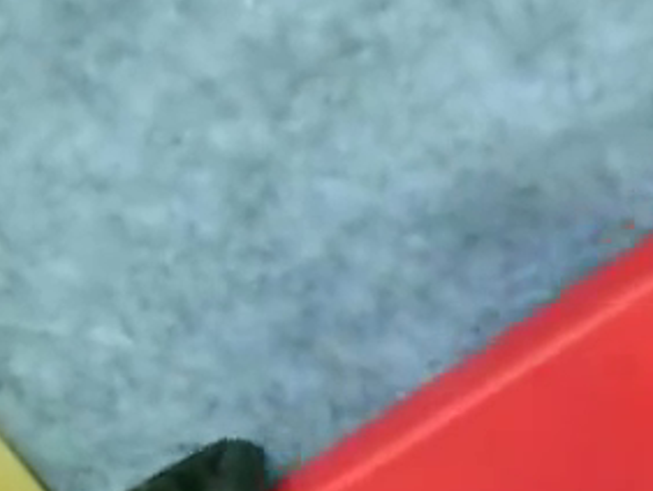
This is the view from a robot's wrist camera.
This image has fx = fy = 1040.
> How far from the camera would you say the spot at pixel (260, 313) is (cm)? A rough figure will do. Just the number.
11
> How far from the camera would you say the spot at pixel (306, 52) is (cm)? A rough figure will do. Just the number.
10
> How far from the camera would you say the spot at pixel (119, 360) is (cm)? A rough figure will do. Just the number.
11
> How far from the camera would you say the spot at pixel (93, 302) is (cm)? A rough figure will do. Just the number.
11
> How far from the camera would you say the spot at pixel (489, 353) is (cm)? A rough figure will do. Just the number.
11
